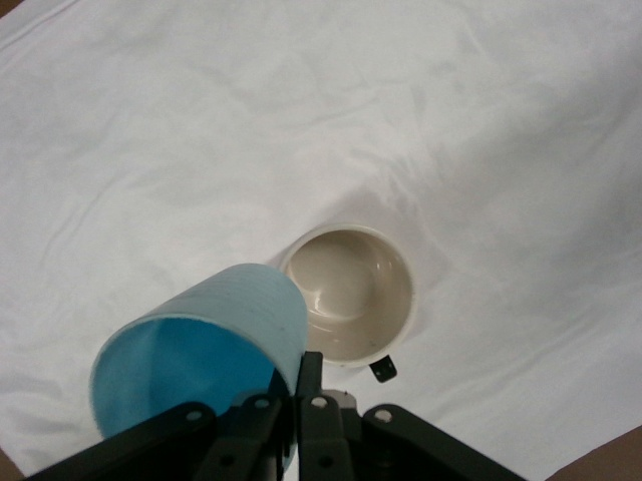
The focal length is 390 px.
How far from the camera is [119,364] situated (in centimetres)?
14.2

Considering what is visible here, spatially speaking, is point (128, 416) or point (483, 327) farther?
point (483, 327)

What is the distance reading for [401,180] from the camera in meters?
0.323

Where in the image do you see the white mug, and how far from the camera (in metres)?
(349, 294), 0.329 metres

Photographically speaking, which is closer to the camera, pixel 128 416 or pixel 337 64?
pixel 128 416

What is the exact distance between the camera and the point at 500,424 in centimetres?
36.3

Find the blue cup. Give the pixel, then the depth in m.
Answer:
(207, 346), 0.192 m

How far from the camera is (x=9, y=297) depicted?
1.042ft

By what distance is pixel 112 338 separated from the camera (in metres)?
0.131

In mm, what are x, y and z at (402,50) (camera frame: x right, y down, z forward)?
(62, -154, 307)

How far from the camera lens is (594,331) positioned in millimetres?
355

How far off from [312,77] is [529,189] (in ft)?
0.671

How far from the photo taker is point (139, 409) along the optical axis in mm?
149

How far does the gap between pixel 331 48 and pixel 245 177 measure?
0.400ft

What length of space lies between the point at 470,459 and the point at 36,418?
0.386 metres

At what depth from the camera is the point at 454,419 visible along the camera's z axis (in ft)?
1.175

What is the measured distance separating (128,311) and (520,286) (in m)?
0.340

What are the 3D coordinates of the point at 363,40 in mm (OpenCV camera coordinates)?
(31, -161, 303)

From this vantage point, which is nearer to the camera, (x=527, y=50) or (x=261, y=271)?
(x=261, y=271)
